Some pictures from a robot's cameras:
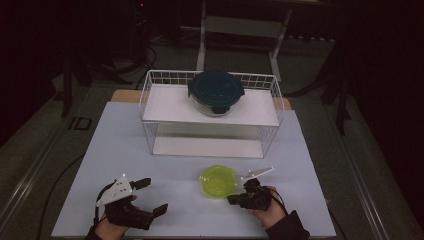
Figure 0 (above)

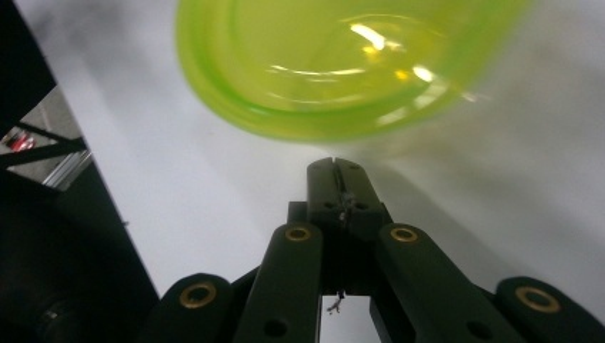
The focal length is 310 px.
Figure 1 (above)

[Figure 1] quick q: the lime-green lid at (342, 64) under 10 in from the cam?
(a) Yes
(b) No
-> a
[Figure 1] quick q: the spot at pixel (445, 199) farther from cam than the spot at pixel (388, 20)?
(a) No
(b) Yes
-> a
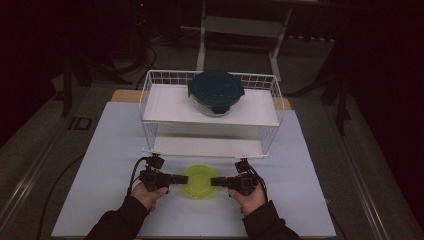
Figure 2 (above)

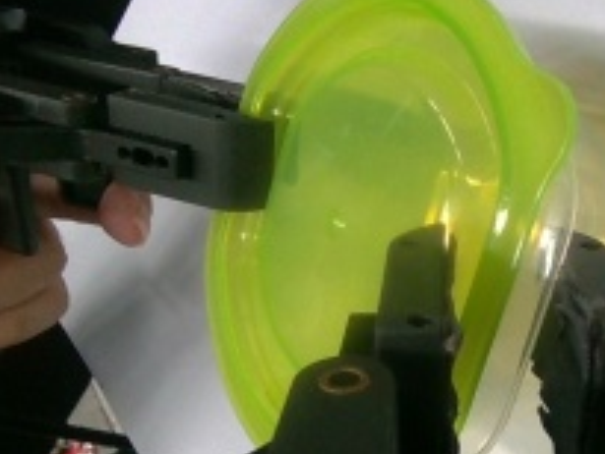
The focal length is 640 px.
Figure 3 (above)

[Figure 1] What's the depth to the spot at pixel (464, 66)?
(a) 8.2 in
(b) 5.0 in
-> b
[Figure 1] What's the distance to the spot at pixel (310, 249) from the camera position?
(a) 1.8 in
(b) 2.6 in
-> b
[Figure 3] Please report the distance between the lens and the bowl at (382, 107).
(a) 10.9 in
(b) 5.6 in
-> b
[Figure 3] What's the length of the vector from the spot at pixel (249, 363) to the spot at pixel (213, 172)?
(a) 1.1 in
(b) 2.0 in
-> b
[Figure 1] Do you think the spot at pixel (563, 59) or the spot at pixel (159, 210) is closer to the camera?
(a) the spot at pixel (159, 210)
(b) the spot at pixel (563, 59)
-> b
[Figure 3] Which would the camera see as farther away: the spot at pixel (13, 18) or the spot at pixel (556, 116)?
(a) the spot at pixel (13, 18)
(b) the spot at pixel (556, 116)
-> a
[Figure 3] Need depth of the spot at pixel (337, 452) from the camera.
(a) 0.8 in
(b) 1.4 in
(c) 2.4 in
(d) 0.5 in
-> c
